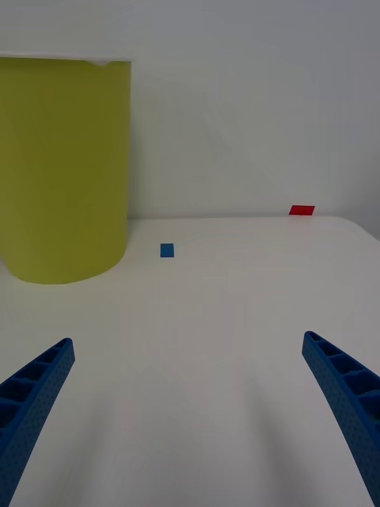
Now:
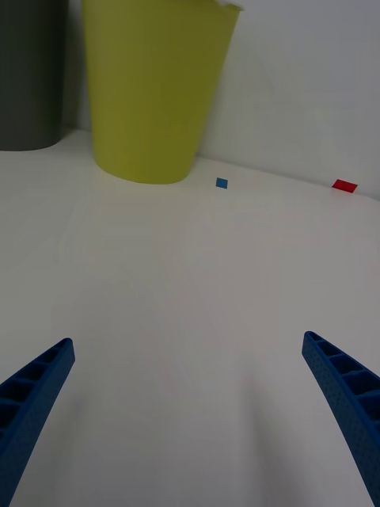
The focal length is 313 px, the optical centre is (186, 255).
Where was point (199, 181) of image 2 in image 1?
[139, 256]
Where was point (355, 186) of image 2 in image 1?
[313, 208]
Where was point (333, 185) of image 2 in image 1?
[290, 212]
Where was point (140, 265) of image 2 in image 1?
[70, 440]
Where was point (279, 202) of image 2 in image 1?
[238, 256]
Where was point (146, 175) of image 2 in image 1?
[71, 272]
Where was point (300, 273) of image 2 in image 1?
[285, 367]
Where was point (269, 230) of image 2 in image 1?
[234, 305]
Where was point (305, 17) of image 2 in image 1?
[211, 49]
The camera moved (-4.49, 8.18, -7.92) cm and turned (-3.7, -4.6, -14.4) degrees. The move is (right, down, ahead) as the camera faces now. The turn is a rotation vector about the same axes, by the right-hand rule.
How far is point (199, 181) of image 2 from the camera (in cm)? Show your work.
In image 1: (139, 256)
Lens distortion: small
Corrected for the turn = (139, 256) rotated by (3.7, 4.6, 14.4) degrees = (168, 228)
Shift in y = 228 - 181 = 47 px
Pixels from centre = 228 - 255 = -27 px
Depth = (focal length * move down - pixels from centre * move ahead) / shift = (313 * 8.18 - (-27) * (-7.92)) / 47 = (2560.34 - 213.84) / 47 = 2346.5 / 47 = 49.9 cm
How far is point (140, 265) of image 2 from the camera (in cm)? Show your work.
In image 1: (70, 440)
Lens distortion: small
Corrected for the turn = (70, 440) rotated by (3.7, 4.6, 14.4) degrees = (64, 380)
Shift in y = 380 - 265 = 115 px
Pixels from centre = 380 - 255 = 125 px
Depth = (focal length * move down - pixels from centre * move ahead) / shift = (313 * 8.18 - 125 * (-7.92)) / 115 = (2560.34 - (-990)) / 115 = 3550.34 / 115 = 30.9 cm
